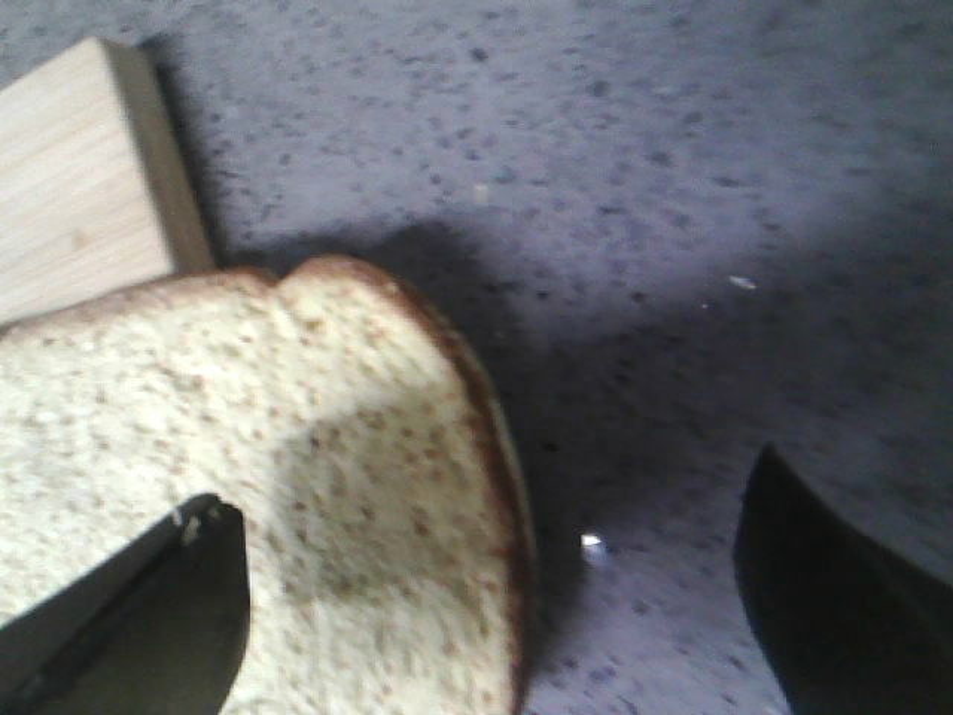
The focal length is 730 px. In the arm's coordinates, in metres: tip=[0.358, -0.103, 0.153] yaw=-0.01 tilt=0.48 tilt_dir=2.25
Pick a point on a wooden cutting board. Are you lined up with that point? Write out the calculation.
Wooden cutting board: at (97, 204)
Where the gripper would land: (517, 518)
Offset right in the picture ≈ -0.103 m
Offset up in the picture ≈ 0.066 m
Picture right, in the arm's axes = (cos(yaw), sin(yaw)) = (cos(-0.01), sin(-0.01)) = (1.000, -0.010)
Picture up, in the arm's axes = (-sin(yaw), cos(yaw)) = (0.010, 1.000)
Move = offset right · picture right + offset up · picture up = -0.103 · (1.000, -0.010) + 0.066 · (0.010, 1.000) = (-0.102, 0.067) m
Target = tip + move = (0.358, -0.103) + (-0.102, 0.067) = (0.256, -0.036) m
Length of the move = √((-0.102)² + 0.067²) = 0.122 m
Lined up (within 0.02 m)? 0.122 ≥ 0.02, so no
